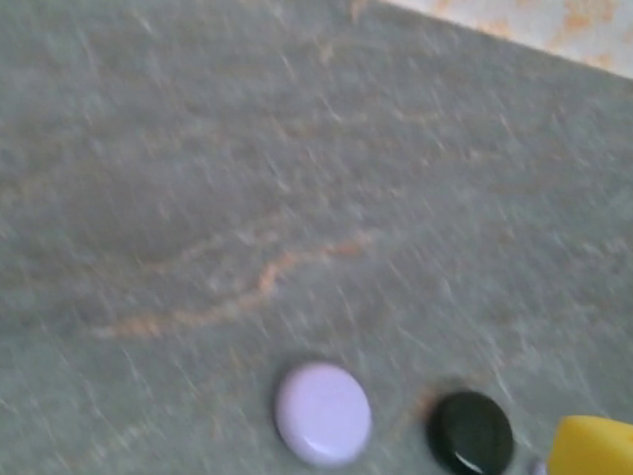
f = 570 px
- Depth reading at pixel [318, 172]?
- 37.5 cm
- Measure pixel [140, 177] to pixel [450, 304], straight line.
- 20.8 cm
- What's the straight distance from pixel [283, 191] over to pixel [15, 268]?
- 16.2 cm
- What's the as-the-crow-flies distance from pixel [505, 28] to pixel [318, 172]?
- 32.1 cm
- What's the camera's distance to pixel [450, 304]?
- 37.5 cm
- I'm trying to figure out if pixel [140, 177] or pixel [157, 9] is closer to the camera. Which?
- pixel [140, 177]
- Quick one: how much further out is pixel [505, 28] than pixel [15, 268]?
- 32.1 cm
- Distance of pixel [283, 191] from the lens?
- 35.6 cm
